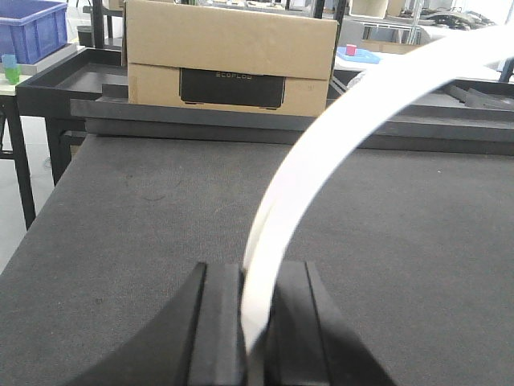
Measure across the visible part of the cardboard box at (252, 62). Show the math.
Real size ~ 45.0 cm
Edges: (128, 50), (331, 71)
Apparent size = sqrt((331 - 128)**2 + (71 - 50)**2) = 204 px
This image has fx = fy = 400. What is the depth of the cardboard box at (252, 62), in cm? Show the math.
Distance from the camera = focal length * real size / apparent size = 400 * 45.0 / 204 = 88.2 cm
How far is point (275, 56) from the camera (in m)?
0.886
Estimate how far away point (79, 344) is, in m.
0.425
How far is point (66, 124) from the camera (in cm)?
127.4
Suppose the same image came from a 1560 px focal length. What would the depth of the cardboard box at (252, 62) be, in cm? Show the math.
Distance from the camera = focal length * real size / apparent size = 1560 * 45.0 / 204 = 344.1 cm
